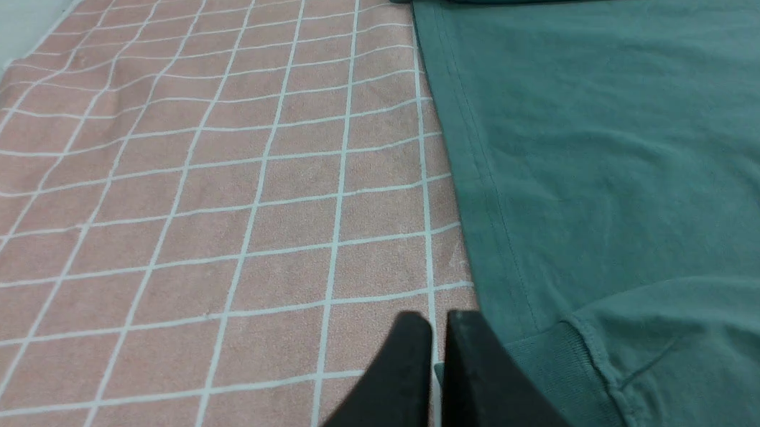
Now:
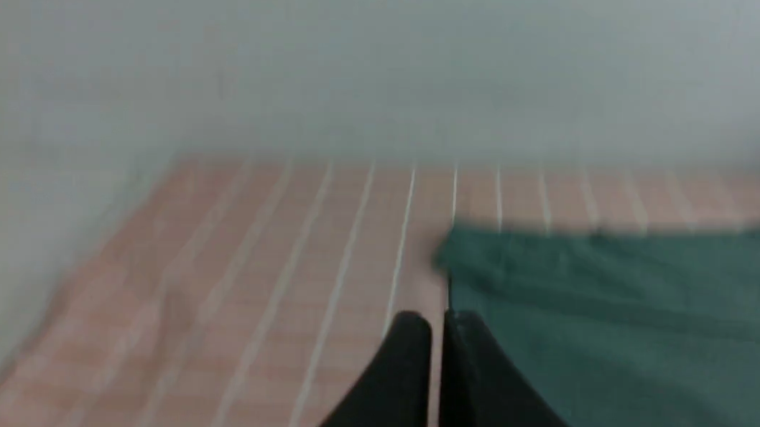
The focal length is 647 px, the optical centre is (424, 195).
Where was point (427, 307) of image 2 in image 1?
[391, 21]
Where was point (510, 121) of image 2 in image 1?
out of view
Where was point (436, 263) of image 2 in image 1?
out of view
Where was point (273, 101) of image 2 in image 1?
out of view
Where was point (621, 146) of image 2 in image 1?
out of view
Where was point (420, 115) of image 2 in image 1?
out of view
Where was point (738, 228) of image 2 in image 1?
out of view
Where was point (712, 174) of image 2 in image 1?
out of view
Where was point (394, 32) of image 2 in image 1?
out of view
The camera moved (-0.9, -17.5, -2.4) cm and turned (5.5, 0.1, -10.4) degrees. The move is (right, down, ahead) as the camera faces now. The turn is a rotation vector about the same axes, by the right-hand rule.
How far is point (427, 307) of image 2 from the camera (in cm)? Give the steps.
In image 1: (391, 21)
Lens distortion: small
With the camera's turn undone = (391, 21) rotated by (-5.5, -0.1, 10.4) degrees = (416, 83)
Disparity in y = 83 - 307 = -224 px
Pixels from centre = 83 - 195 = -112 px
Depth = (focal length * move down - pixels from centre * move ahead) / disparity = (647 * (-17.5) - (-112) * (-2.4)) / (-224) = (-11322.5 - 268.8) / (-224) = -11591.3 / (-224) = 51.7 cm
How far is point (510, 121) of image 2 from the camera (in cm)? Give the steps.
In image 1: out of view, so can't triangulate
Estimated depth ≈ 69.4 cm
